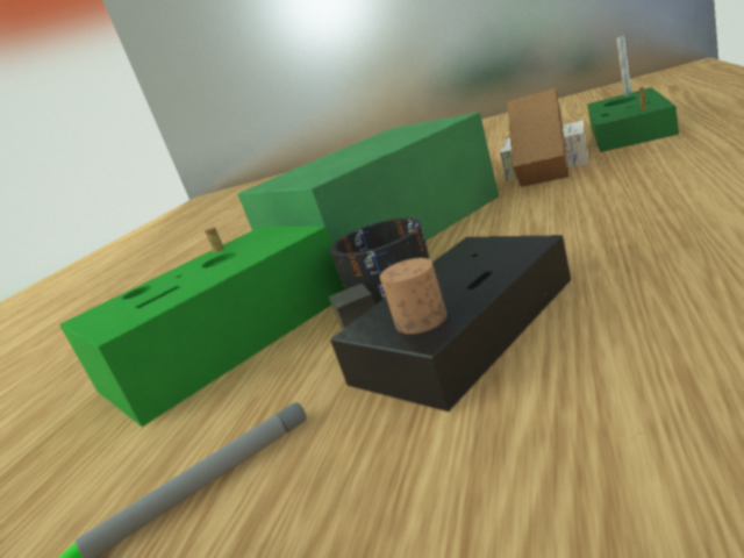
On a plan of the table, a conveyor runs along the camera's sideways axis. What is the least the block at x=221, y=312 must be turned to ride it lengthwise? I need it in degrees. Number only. 43
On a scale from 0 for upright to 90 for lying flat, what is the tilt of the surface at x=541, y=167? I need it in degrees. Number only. 42
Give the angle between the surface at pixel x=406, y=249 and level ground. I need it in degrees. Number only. 89
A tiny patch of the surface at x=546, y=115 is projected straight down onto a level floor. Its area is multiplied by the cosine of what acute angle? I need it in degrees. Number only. 43
